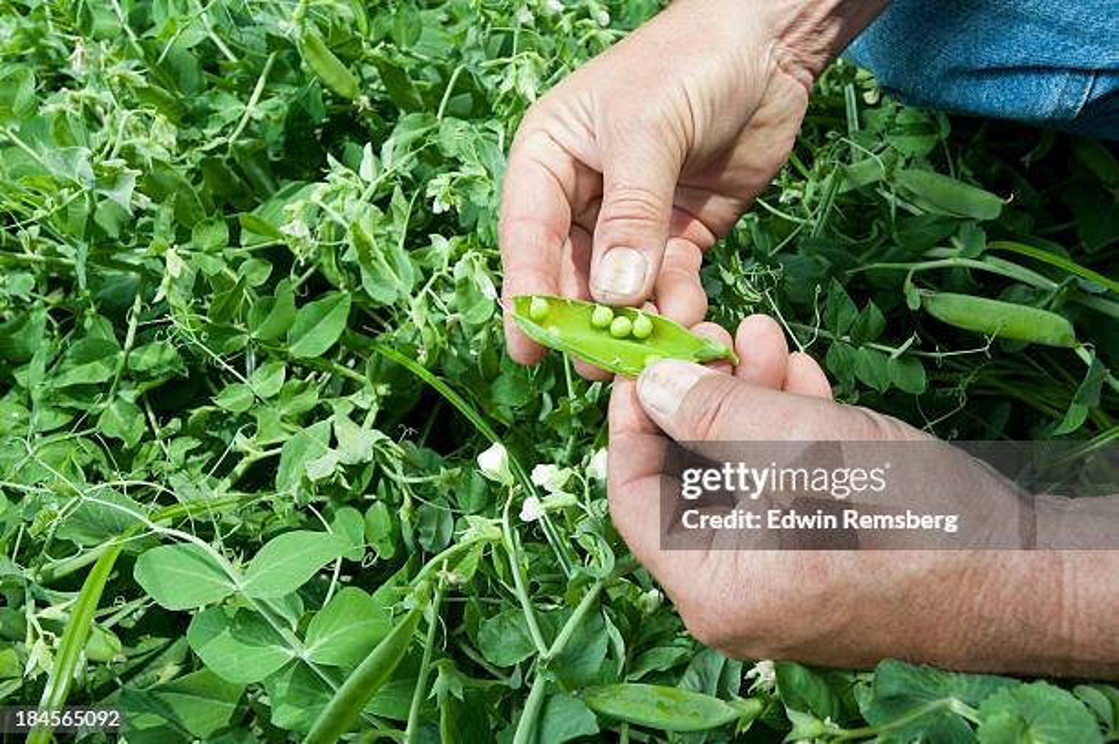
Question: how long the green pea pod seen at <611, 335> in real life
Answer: 84 mm.

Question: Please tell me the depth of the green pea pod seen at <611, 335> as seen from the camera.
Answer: 708 mm.

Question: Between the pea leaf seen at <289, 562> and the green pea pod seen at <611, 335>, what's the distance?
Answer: 145 mm.

